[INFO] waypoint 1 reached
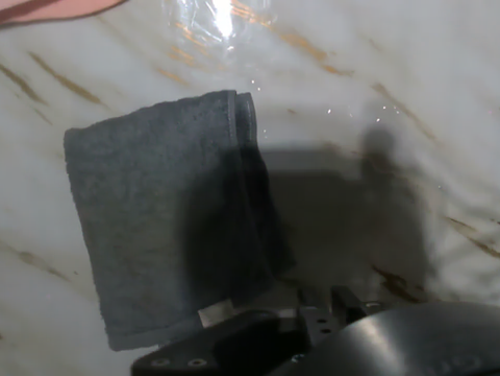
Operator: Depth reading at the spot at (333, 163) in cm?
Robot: roughly 42.2 centimeters
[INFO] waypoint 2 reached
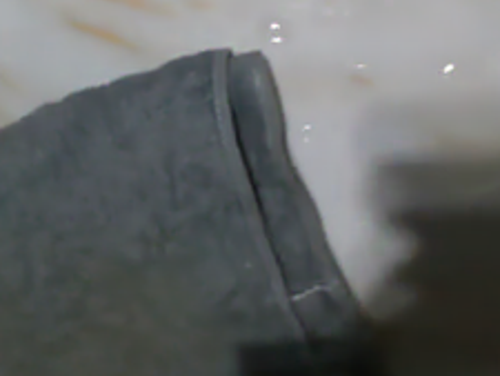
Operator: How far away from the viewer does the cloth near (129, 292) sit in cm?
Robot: roughly 39.4 centimeters
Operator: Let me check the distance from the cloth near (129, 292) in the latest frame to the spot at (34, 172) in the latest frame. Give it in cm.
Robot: roughly 6.0 centimeters
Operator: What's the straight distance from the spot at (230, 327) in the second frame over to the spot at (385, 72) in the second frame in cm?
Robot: roughly 12.0 centimeters
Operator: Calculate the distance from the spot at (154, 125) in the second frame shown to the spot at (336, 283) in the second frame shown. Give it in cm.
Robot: roughly 10.2 centimeters
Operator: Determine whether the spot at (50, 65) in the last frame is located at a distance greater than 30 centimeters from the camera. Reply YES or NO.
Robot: YES
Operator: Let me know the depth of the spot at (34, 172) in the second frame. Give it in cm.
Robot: roughly 38.6 centimeters
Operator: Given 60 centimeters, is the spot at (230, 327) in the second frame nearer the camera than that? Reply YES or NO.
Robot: YES
